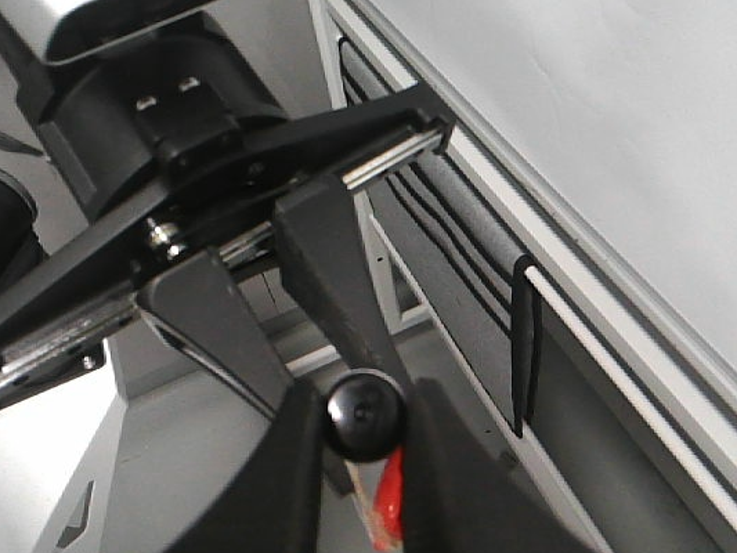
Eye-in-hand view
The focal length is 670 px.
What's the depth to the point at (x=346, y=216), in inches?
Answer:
7.4in
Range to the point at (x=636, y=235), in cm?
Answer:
35.2cm
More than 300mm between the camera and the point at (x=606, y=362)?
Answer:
yes
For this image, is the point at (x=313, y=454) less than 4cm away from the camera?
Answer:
no
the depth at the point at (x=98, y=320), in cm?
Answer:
18.6cm
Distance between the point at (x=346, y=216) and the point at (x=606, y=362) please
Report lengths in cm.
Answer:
32.2cm
